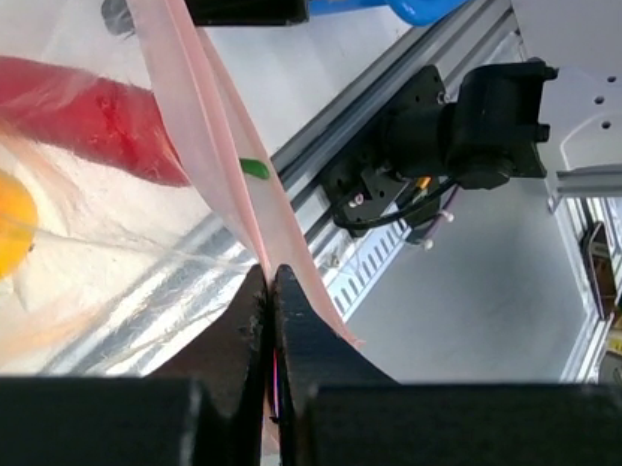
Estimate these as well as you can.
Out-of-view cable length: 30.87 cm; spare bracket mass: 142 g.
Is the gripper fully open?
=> No, it's closed.
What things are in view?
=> Gripper, clear plastic, pink strip, red object, yellow object, metal rail, black robot part
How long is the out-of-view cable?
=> The out-of-view cable is 30.87 cm long.
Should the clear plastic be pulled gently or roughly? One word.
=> Gently
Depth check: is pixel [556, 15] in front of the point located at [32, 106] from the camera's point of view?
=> No.
